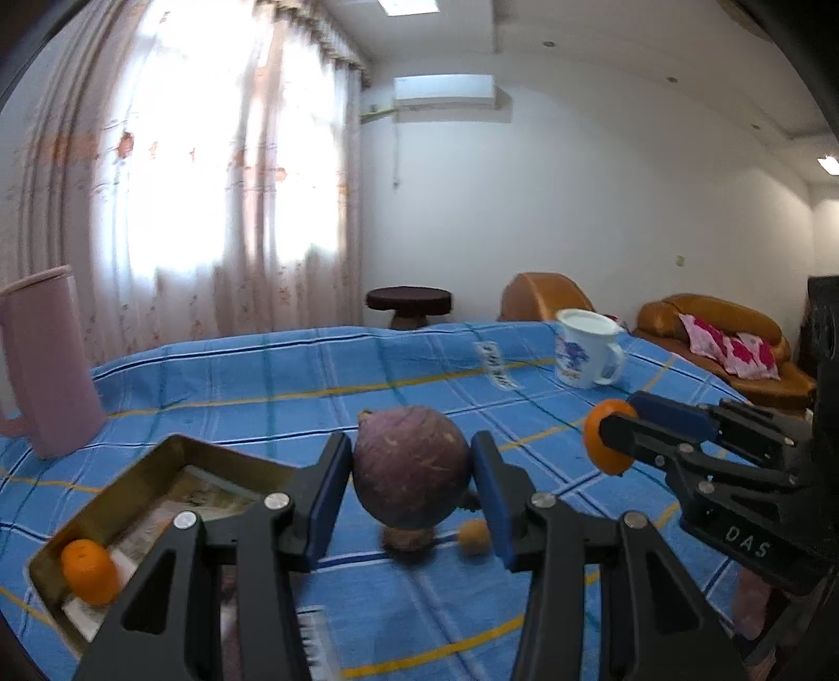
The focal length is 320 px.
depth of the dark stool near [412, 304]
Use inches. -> Around 81.7 in.
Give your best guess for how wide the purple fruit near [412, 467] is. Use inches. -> Around 1.6 in.
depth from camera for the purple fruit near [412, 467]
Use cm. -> Around 9.8 cm.
